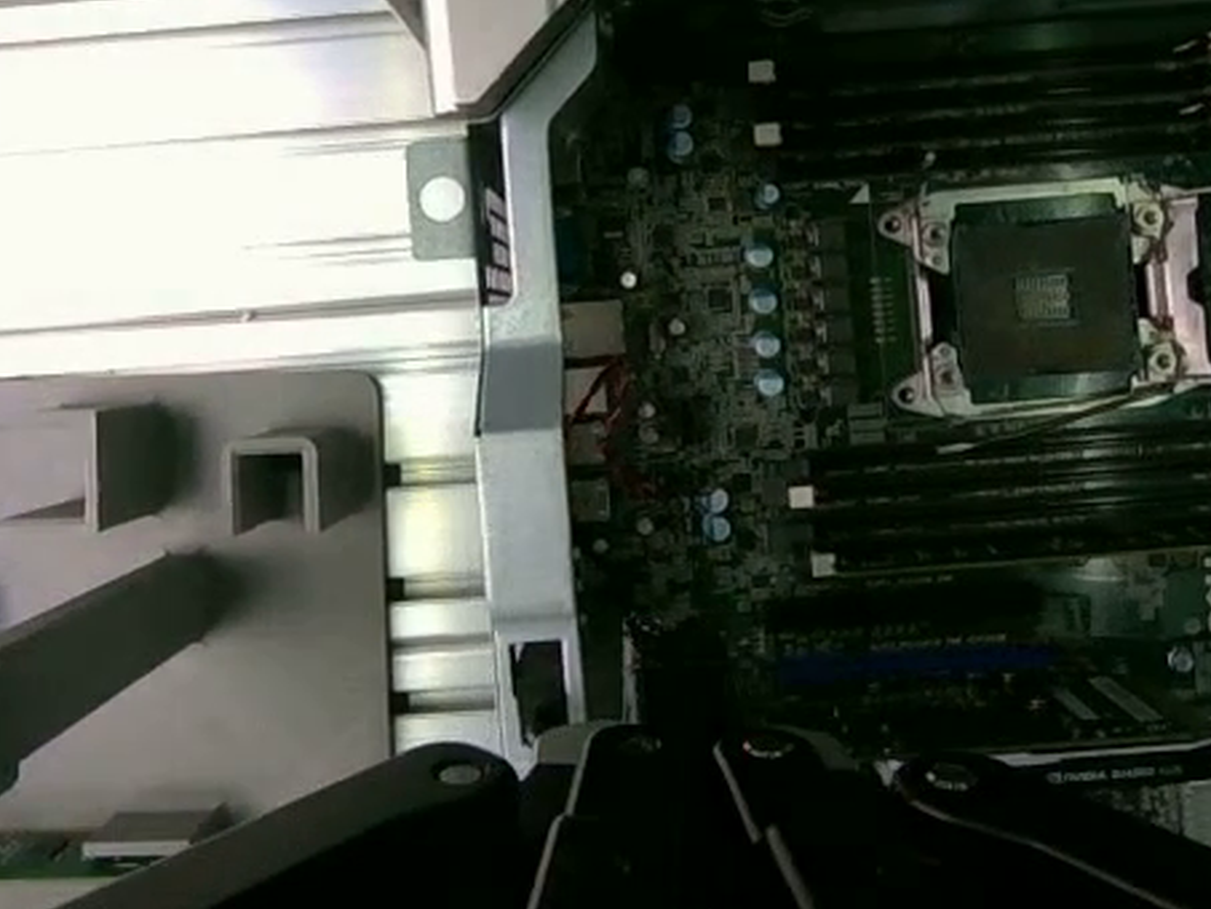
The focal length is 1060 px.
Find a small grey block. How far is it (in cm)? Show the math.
Pixel: (135, 835)
Edge pixels: (88, 837), (216, 830)
Apparent span = √((216 − 88)² + (837 − 830)²) = 128 px
Physical span ≈ 4.0 cm
Depth = focal length × physical span ÷ apparent span = 1060 × 4.0 ÷ 128 = 33.1 cm
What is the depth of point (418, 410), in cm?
36.7
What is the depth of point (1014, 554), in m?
0.337
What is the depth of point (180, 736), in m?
0.362
